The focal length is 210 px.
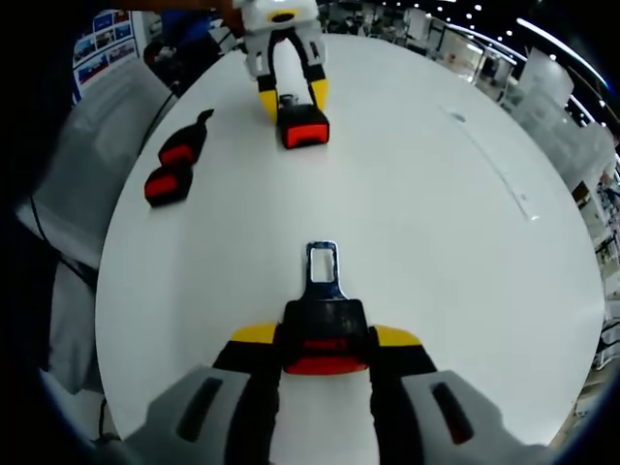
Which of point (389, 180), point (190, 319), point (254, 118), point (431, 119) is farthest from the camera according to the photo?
point (431, 119)

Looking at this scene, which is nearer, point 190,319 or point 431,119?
point 190,319

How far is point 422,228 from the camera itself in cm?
16.8

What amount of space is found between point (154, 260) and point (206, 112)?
0.254 meters

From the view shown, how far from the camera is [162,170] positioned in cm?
15.9

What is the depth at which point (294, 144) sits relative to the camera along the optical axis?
200 millimetres

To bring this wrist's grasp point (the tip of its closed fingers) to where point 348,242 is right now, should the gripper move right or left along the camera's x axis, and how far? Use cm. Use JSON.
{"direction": "right", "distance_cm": 2.1}

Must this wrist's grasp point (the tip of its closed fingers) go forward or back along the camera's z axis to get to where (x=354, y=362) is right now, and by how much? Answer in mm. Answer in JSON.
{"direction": "back", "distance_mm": 30}

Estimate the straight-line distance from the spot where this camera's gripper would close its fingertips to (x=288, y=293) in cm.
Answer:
3.6

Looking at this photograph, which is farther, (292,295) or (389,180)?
(389,180)

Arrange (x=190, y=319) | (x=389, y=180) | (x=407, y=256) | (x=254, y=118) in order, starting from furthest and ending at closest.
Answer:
(x=254, y=118) > (x=389, y=180) > (x=407, y=256) > (x=190, y=319)

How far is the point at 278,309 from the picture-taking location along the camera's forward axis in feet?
0.442

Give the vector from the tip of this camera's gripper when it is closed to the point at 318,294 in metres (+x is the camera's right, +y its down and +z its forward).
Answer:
(-0.003, -0.023, 0.008)

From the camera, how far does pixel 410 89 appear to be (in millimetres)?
347

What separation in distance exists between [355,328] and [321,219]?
0.093 metres

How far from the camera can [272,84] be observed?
0.186 m

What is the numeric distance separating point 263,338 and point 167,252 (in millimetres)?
134

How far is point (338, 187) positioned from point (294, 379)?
16.3 centimetres

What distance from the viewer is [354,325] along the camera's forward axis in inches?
4.22

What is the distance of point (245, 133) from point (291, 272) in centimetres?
19.4

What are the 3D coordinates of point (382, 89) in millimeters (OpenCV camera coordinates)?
(134, -300, 323)

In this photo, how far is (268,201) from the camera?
0.177m

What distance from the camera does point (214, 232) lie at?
6.34 inches

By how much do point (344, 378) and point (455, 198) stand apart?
20.8 centimetres

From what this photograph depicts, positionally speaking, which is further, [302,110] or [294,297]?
[302,110]

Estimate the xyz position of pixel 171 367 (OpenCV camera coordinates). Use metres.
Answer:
(-0.113, 0.103, 0.105)

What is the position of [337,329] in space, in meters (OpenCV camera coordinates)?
(0.012, 0.051, 0.104)
